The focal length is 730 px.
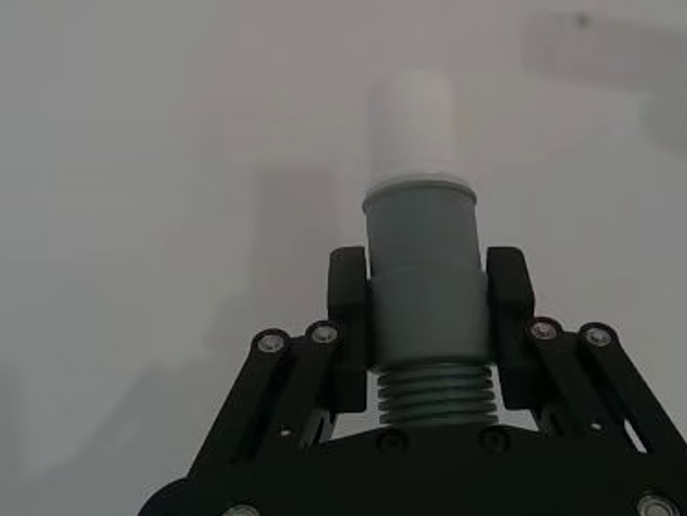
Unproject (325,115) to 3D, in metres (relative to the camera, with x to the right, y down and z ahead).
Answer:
(-0.005, -0.043, 0.215)

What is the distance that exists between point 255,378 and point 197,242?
0.070 metres

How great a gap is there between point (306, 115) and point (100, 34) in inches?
2.78

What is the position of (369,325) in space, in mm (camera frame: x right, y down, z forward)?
(6, 14, 158)

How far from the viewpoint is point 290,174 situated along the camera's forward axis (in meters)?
0.210

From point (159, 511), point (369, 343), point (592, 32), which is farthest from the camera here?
point (592, 32)

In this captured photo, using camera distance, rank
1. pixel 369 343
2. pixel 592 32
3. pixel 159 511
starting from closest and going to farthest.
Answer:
pixel 159 511 < pixel 369 343 < pixel 592 32

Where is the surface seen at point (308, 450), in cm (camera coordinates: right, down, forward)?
(-0.5, 3.0, 11.8)

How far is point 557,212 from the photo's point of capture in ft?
0.661

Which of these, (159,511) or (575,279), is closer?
(159,511)

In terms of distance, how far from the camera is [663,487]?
0.349ft

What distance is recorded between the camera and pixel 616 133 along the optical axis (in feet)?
0.685

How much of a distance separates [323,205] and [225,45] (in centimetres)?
6.1

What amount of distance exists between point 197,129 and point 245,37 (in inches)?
1.34

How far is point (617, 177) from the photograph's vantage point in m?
0.204

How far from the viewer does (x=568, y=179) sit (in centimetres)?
20.5

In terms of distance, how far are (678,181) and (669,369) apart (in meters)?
0.056

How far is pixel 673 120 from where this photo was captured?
0.210m

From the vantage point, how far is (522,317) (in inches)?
6.11

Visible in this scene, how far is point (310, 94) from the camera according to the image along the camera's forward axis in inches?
8.52

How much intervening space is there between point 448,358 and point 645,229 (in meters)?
0.086

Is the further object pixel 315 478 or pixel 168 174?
pixel 168 174
